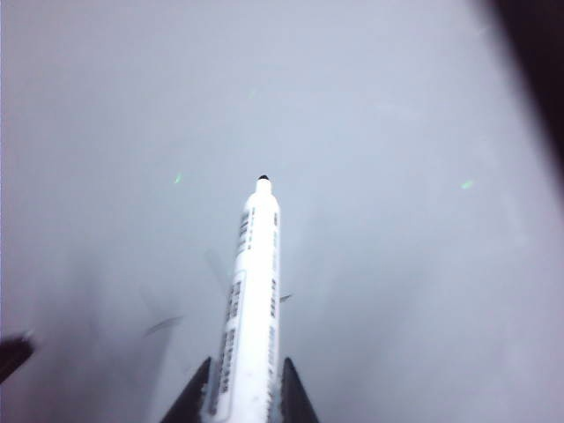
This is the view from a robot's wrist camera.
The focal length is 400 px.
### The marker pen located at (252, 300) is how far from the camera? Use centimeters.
10.4 cm

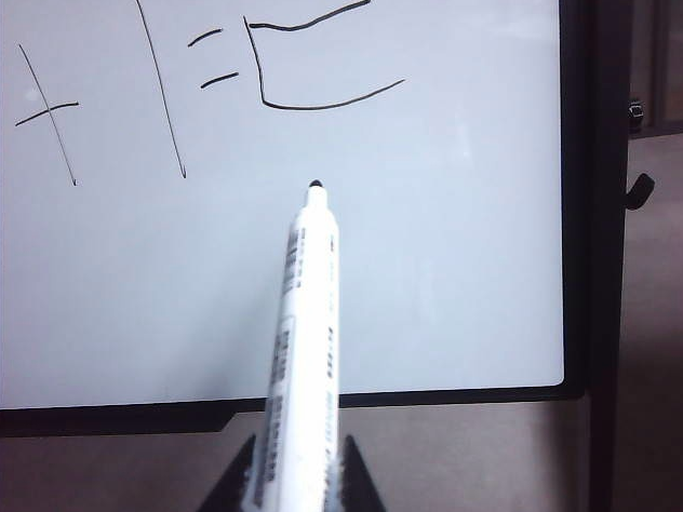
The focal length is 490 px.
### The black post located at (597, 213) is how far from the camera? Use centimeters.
33.1 cm

